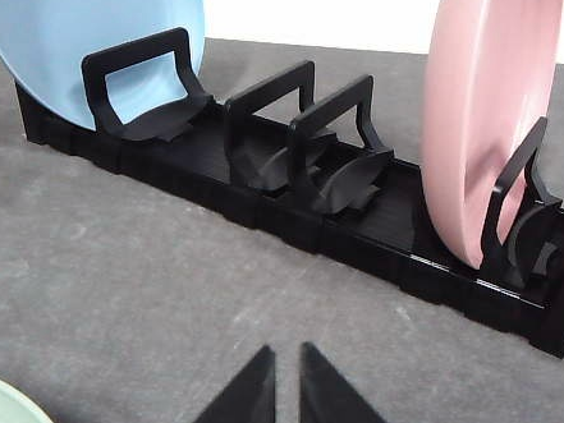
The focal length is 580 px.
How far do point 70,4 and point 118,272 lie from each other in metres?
0.221

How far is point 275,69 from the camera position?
24.46 inches

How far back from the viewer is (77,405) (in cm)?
24.8

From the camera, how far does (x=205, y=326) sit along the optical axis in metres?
0.292

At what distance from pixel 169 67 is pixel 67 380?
286 mm

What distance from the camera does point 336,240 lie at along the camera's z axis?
33.6 cm

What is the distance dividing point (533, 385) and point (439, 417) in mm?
53

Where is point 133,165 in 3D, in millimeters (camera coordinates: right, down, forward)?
(-104, -32, 408)

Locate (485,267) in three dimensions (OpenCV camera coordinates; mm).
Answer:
(105, 29, 297)

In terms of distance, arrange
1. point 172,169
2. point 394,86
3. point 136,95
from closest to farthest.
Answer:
point 172,169
point 136,95
point 394,86

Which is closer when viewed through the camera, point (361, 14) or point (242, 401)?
point (242, 401)

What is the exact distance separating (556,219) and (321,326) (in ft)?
0.574

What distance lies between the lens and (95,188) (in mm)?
399

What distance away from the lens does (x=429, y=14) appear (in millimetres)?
676

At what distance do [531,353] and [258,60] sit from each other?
0.452 metres

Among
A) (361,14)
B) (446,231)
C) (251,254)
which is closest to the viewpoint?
(446,231)

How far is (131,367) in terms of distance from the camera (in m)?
0.267

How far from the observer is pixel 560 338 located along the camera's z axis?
11.12 inches

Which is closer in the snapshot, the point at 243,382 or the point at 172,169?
the point at 243,382

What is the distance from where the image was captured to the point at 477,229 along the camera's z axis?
12.61 inches

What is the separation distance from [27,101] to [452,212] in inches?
12.83

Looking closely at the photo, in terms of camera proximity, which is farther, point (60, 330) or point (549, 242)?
point (549, 242)

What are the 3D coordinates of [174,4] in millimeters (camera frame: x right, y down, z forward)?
(-89, -172, 487)
